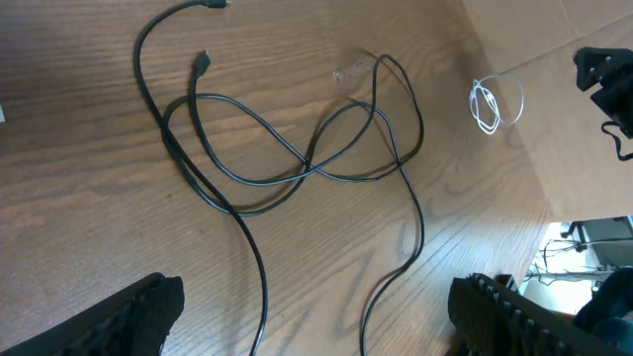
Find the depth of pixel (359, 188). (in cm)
41.8 cm or so.
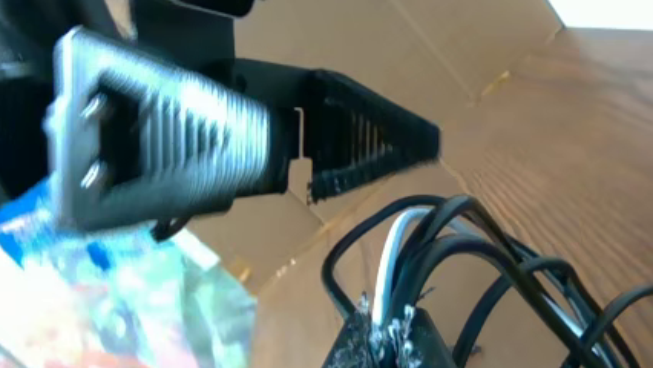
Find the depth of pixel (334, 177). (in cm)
24.1 cm or so.
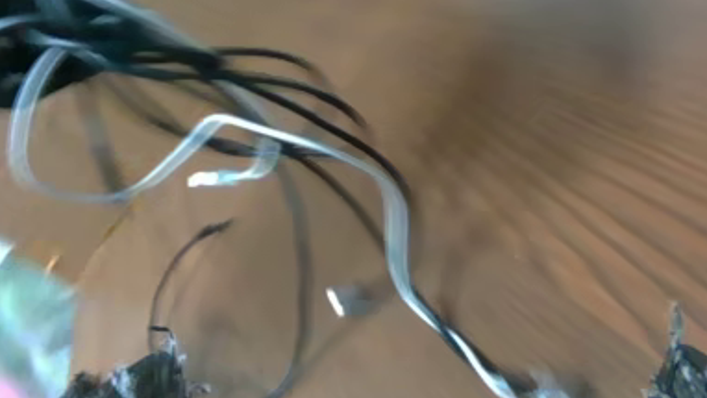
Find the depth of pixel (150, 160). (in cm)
99.8 cm or so.
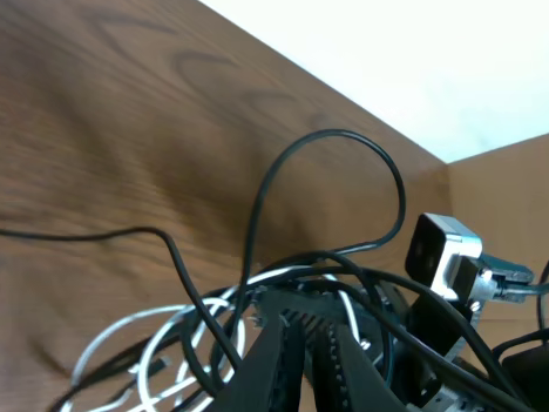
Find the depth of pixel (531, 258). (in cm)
80.7 cm or so.
